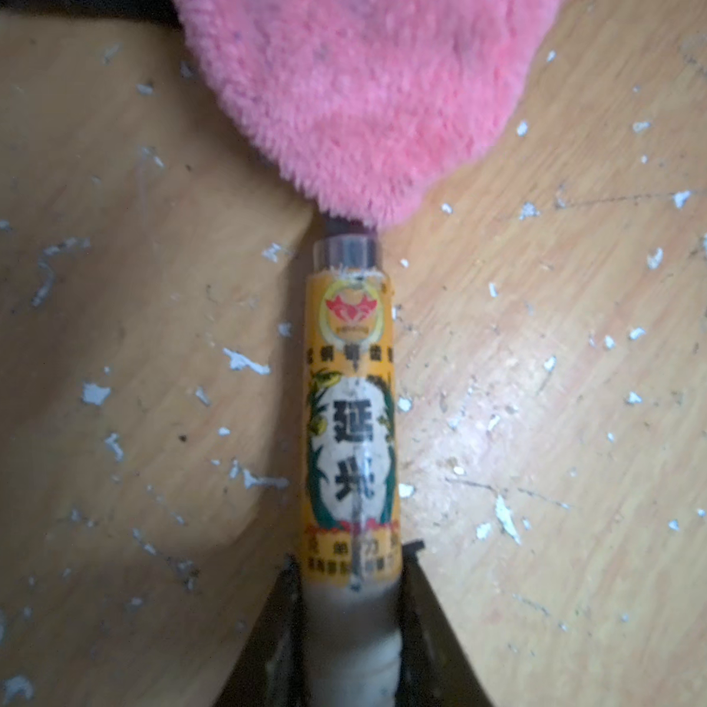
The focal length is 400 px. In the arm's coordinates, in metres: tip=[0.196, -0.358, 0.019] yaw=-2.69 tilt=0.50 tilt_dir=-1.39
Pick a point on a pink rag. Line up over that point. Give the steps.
Pink rag: pixel (372, 92)
Going straight down, the gripper lands at: (344, 582)
Offset right in the picture ≈ 0.005 m
Offset up in the picture ≈ 0.103 m
Picture right, in the arm's axes = (cos(yaw), sin(yaw)) = (cos(-2.69), sin(-2.69)) = (-0.900, -0.436)
Picture up, in the arm's axes = (-sin(yaw), cos(yaw)) = (0.436, -0.900)
Move = offset right · picture right + offset up · picture up = 0.005 · (-0.900, -0.436) + 0.103 · (0.436, -0.900) = (0.040, -0.095) m
New position = tip + move = (0.196, -0.358) + (0.040, -0.095) = (0.236, -0.453) m
Length of the move = √(0.040² + (-0.095)²) = 0.103 m
Lined up before moving (within 0.02 m)? 0.103 ≥ 0.02, so no
